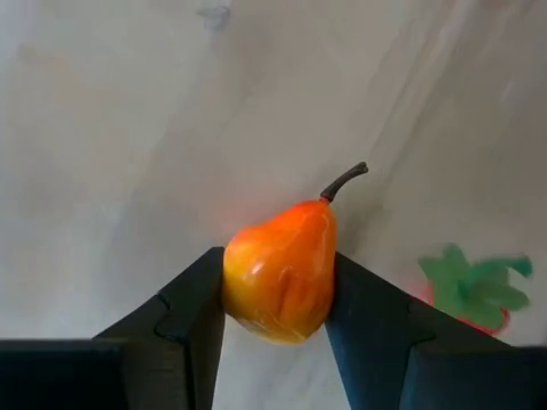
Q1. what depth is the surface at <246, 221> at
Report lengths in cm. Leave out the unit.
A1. 11.0

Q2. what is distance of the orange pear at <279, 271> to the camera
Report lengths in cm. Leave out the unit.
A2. 8.5

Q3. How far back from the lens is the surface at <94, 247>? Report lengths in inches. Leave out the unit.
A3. 4.0

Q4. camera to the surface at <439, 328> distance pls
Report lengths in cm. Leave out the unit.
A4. 6.5

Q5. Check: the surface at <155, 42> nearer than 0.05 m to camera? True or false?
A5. false

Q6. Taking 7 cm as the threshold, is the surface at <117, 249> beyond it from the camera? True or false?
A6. true

